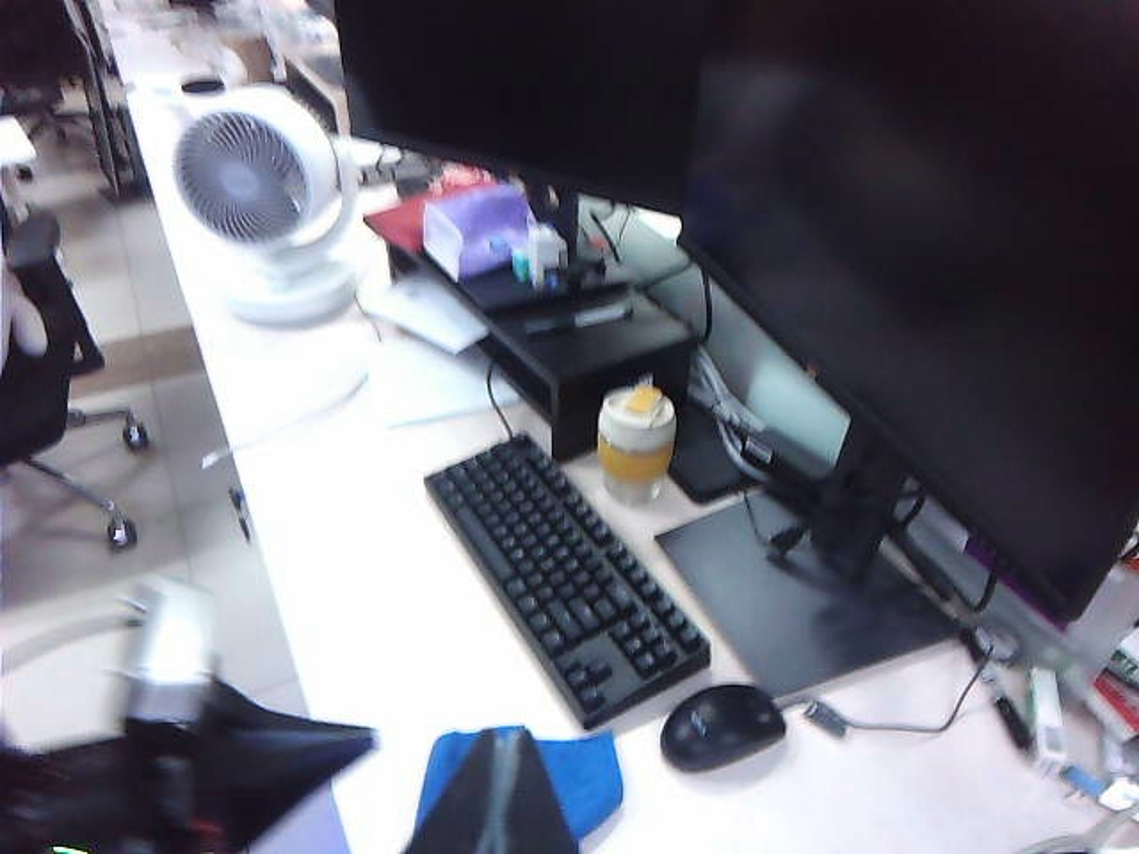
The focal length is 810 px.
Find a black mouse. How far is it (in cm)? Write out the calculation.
Pixel: (725, 721)
Edge pixels: (663, 749), (773, 702)
Size in the image = √((773 − 663)² + (749 − 702)²) = 120 px
True size ≈ 10.5 cm
Distance = focal length × true size ÷ size in the image = 810 × 10.5 ÷ 120 = 70.9 cm
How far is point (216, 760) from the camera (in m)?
0.380
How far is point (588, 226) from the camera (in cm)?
117.1
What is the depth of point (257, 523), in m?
0.891
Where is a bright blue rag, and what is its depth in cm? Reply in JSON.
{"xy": [582, 769], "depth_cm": 66.4}
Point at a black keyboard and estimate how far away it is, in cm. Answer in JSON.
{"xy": [607, 632], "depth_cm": 74.7}
